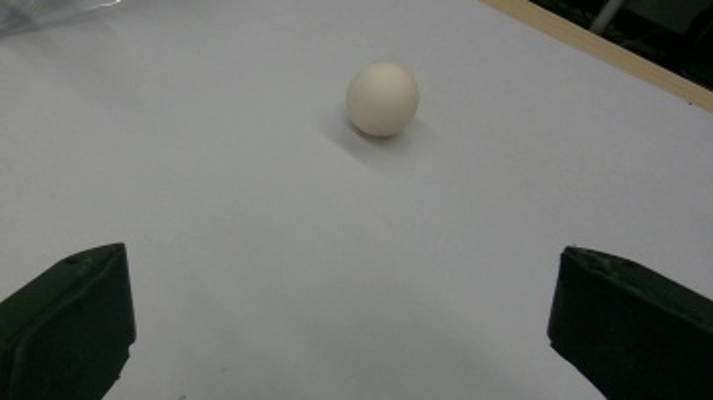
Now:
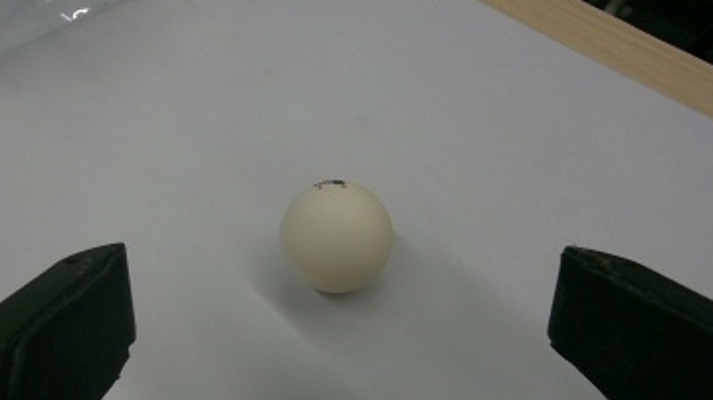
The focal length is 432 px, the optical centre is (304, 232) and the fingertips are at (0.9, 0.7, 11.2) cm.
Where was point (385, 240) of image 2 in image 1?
[413, 101]
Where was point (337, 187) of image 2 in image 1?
[388, 64]
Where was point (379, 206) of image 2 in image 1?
[413, 82]
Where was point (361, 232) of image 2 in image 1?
[401, 91]
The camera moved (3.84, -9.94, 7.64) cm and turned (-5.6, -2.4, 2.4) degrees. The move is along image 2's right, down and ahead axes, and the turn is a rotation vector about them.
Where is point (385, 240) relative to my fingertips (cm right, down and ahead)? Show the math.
Match in image 1: (413, 101)
Lens distortion: small
Corrected for the turn = (413, 101) rotated by (5.6, 2.4, -2.4) degrees = (430, 46)
Shift in y = 46 − 240 = -194 px
Pixels from centre = 46 − 232 = -186 px
Depth = (focal length × move down − pixels from centre × move ahead) ÷ shift = (432 × (-9.94) − (-186) × 7.64) ÷ (-194) = (-4294.08 − (-1421.04)) ÷ (-194) = -2873.04 ÷ (-194) = 14.8 cm
Right of the camera = (x − centre x) × depth ÷ focal length = (385 − 304) × 14.8 ÷ 432 = 2.8 cm
Down from the camera = (y − centre y) × depth ÷ focal length = (240 − 232) × 14.8 ÷ 432 = 0.3 cm
From the fingertips = (right, down, depth) − fingertips = (2.8, 0.3, 14.8) − (0.9, 0.7, 11.2) = (1.9, -0.4, 3.6) cm
Would closing now pinch that exact spot? no
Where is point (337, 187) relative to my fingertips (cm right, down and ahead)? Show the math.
Match in image 1: (388, 64)
Lens distortion: small
Corrected for the turn = (388, 64) rotated by (5.6, 2.4, -2.4) degrees = (403, 7)
Shift in y = 7 − 187 = -180 px
Pixels from centre = 7 − 232 = -225 px
Depth = (focal length × move down − pixels from centre × move ahead) ÷ shift = (432 × (-9.94) − (-225) × 7.64) ÷ (-180) = (-4294.08 − (-1719)) ÷ (-180) = -2575.08 ÷ (-180) = 14.3 cm
Right of the camera = (x − centre x) × depth ÷ focal length = (337 − 304) × 14.3 ÷ 432 = 1.1 cm
Down from the camera = (y − centre y) × depth ÷ focal length = (187 − 232) × 14.3 ÷ 432 = -1.5 cm
From the fingertips = (right, down, depth) − fingertips = (1.1, -1.5, 14.3) − (0.9, 0.7, 11.2) = (0.2, -2.2, 3.1) cm
Would closing now pinch that exact spot? no
